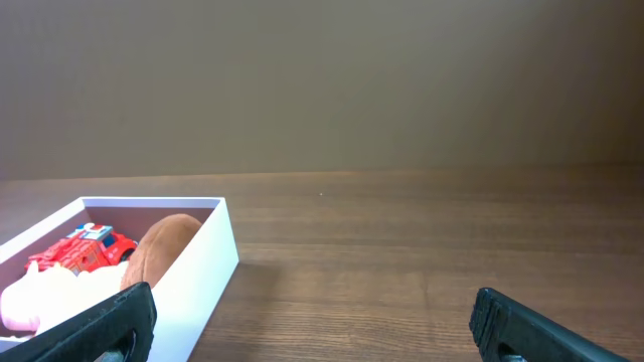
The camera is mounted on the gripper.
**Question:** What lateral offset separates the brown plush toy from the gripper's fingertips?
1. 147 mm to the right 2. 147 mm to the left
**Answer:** 2

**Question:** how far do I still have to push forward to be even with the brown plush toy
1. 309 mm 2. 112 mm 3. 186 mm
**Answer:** 3

